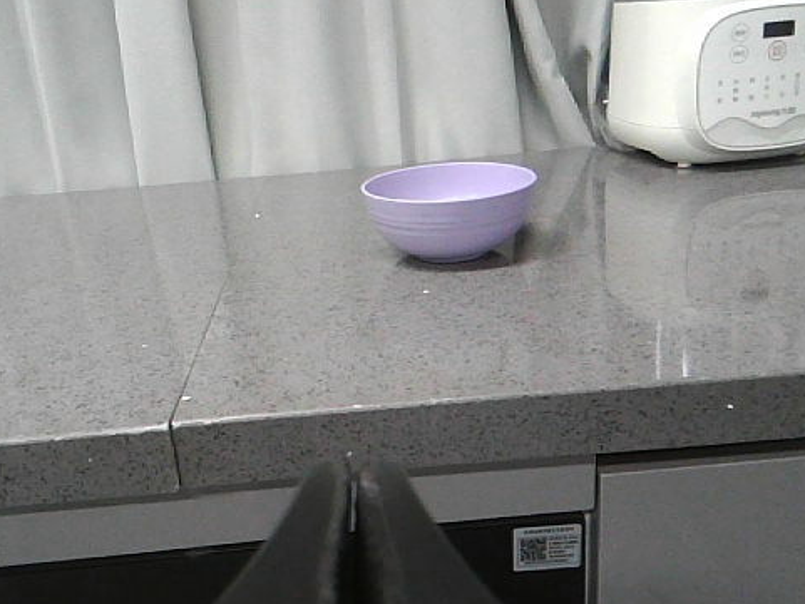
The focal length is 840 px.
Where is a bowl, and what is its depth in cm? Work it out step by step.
Position in the image: (447, 209)
Edge pixels: (370, 212), (528, 212)
Apparent size = 528 - 370 = 158 px
Actual size ≈ 11.7 cm
Depth = focal length * actual size / apparent size = 840 * 11.7 / 158 = 62.2 cm
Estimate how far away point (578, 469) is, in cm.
47.2
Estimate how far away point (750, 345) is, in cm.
46.9
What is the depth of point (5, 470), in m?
0.442
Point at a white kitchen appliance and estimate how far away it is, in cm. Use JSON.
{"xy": [730, 29], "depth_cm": 78.7}
